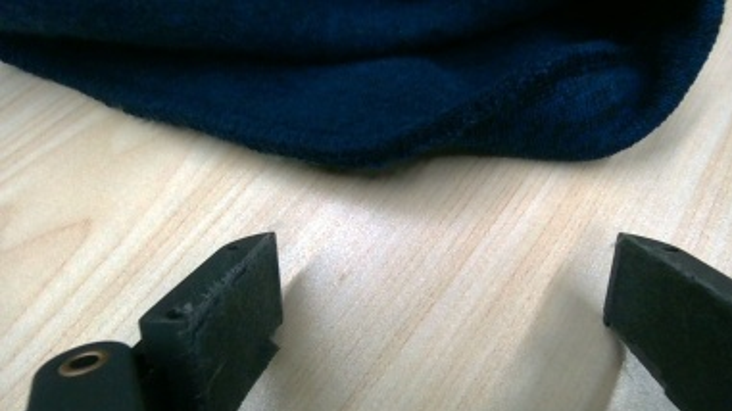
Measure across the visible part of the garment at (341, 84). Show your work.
True size ≈ 18.3 cm
Endpoints: (68, 84), (690, 84)
Apparent size = 690 - 68 = 622 px
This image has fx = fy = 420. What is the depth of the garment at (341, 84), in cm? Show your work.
Depth = focal length · true size / apparent size = 420 · 18.3 / 622 = 12.4 cm
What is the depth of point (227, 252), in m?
0.079
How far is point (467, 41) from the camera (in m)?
0.126
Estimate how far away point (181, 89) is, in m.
0.126
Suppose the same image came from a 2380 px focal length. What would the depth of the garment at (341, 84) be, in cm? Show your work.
Depth = focal length · true size / apparent size = 2380 · 18.3 / 622 = 70.0 cm
